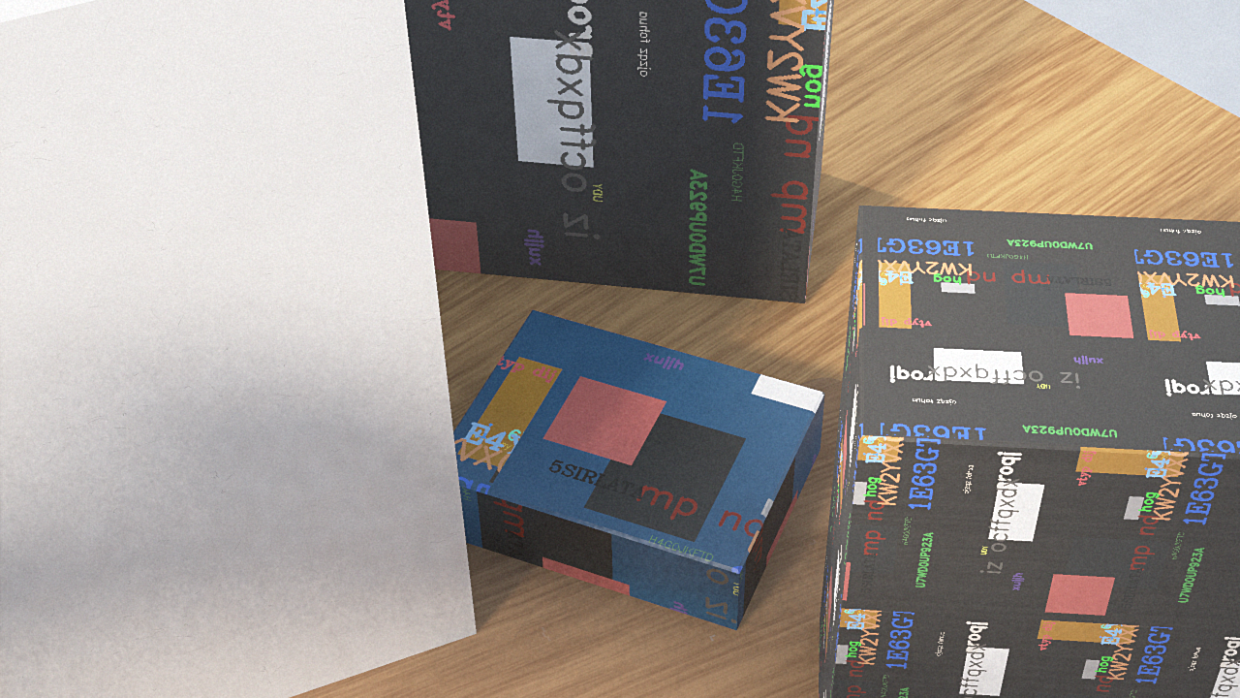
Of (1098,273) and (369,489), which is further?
(369,489)

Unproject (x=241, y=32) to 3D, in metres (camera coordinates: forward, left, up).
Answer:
(0.362, 0.071, 0.060)

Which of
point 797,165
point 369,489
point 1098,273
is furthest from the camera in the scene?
point 797,165

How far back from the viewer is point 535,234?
600mm

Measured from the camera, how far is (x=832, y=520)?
0.466 metres

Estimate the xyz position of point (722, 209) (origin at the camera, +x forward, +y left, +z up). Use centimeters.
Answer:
(58.2, -3.1, 4.2)

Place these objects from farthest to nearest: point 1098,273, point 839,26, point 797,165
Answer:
point 839,26
point 797,165
point 1098,273

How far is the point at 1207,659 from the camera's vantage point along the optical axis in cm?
40.4

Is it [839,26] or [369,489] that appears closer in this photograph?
[369,489]

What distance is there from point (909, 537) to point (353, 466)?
0.140 metres

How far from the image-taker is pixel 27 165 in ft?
1.191

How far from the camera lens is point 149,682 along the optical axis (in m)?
0.476

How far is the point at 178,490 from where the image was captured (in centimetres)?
43.6

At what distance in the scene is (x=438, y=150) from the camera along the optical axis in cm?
58.2

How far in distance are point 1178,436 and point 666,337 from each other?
0.250 metres

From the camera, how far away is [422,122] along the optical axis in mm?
575

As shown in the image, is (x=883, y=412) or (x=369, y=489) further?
(x=369, y=489)

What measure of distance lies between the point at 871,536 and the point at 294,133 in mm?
141

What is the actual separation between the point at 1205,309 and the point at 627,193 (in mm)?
231

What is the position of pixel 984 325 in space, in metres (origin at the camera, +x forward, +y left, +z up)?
(0.385, -0.073, 0.005)

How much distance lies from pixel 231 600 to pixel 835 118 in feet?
0.986

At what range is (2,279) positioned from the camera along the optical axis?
378 mm

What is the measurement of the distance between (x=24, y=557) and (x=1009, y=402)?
0.724ft
